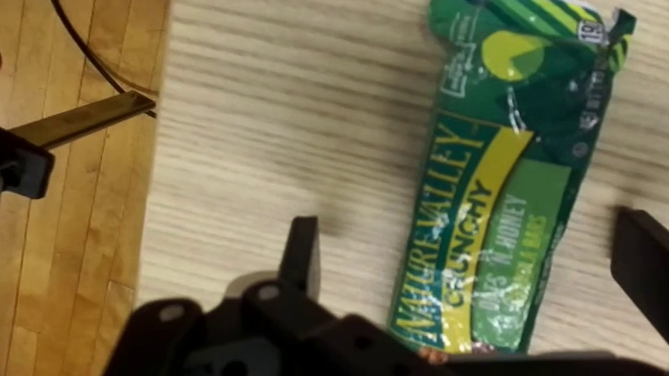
Nearer to camera: the green Nature Valley granola bar near (x=502, y=209), or the surface at (x=100, y=368)?
A) the surface at (x=100, y=368)
B) the green Nature Valley granola bar near (x=502, y=209)
-> B
Which object lies further away from the lens, the surface at (x=13, y=38) or the surface at (x=360, y=264)?
A) the surface at (x=360, y=264)
B) the surface at (x=13, y=38)
-> B
Please identify which of the surface at (x=323, y=191) and the surface at (x=42, y=252) is nearest the camera.
A) the surface at (x=323, y=191)
B) the surface at (x=42, y=252)
-> A
Quick one: depth of the surface at (x=478, y=84)?
A) 5.9 cm
B) 12.8 cm
-> B
Measure how far the green Nature Valley granola bar near (x=502, y=209) and the surface at (x=142, y=137) are from each other.
A) 93.1 cm
B) 63.6 cm
-> A
